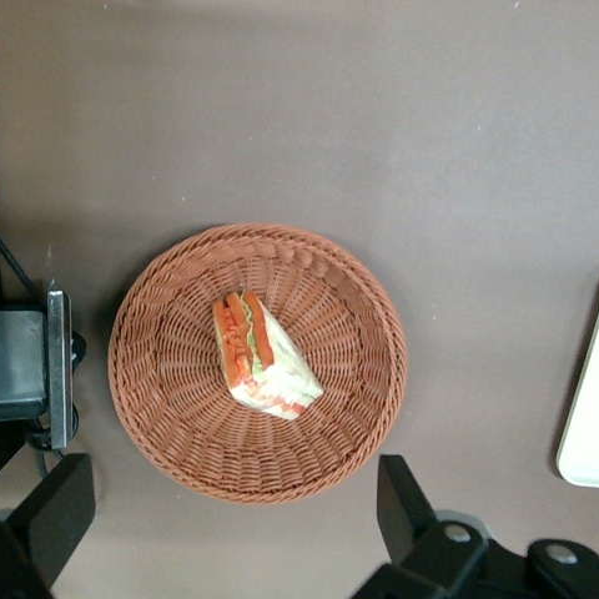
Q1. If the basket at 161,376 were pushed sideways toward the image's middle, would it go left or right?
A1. Right.

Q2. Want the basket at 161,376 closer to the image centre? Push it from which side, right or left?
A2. Left.

